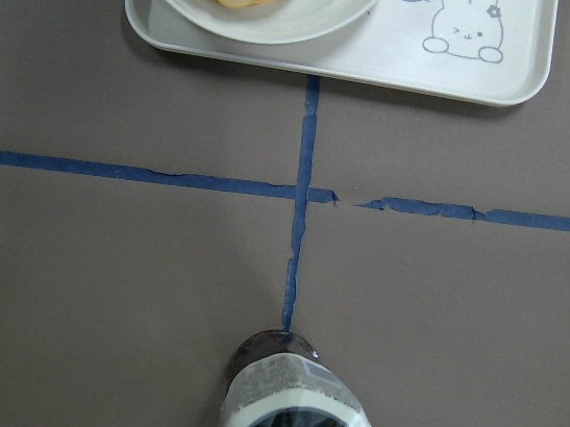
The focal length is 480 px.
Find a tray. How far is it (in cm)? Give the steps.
Location: (505, 76)
Endpoints: (159, 48), (551, 48)
Size in the image = 551 - 159 = 392 px
True size ~ 28.6 cm
Depth = focal length * true size / size in the image = 480 * 28.6 / 392 = 35.0 cm
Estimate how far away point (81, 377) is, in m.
0.340
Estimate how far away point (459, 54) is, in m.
0.356
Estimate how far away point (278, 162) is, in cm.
35.1
